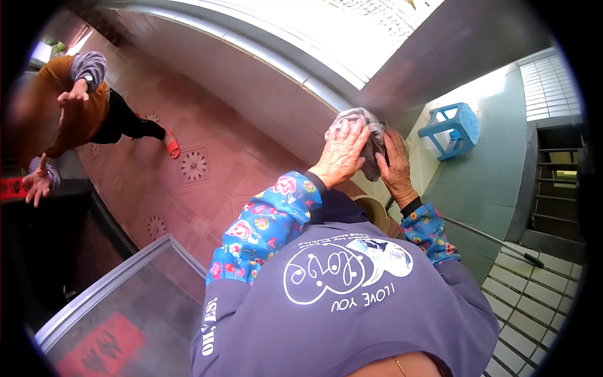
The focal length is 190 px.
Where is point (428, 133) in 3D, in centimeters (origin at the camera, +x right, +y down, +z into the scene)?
(97.4, -44.0, 111.4)

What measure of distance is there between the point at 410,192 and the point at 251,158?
1021 millimetres

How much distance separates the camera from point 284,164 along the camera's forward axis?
48.61 inches

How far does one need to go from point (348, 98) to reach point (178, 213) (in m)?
1.293

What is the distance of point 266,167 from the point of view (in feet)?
4.053

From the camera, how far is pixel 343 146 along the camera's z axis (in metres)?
0.386

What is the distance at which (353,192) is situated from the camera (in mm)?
1239

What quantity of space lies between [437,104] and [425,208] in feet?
4.802

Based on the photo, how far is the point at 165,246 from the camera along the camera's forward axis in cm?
104.3

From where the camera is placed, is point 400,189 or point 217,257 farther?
point 400,189

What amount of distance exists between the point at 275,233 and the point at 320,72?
0.367 meters

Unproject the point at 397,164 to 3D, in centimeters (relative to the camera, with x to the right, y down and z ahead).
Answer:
(21.9, -6.2, 36.9)

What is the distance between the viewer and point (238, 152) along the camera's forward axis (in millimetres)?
1208

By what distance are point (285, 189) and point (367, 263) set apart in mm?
186

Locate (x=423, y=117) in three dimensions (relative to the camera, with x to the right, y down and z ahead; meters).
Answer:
(1.022, -0.604, 1.194)

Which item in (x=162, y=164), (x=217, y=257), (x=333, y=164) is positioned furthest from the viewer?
(x=162, y=164)

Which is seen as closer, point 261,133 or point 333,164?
point 333,164

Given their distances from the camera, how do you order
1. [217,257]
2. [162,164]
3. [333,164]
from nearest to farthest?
1. [217,257]
2. [333,164]
3. [162,164]

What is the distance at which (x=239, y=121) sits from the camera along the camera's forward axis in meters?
1.130

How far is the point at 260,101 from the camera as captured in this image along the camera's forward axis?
1082 mm

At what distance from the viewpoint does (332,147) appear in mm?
394

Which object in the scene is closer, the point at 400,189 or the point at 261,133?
the point at 400,189

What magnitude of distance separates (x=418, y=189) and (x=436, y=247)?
1.131 metres
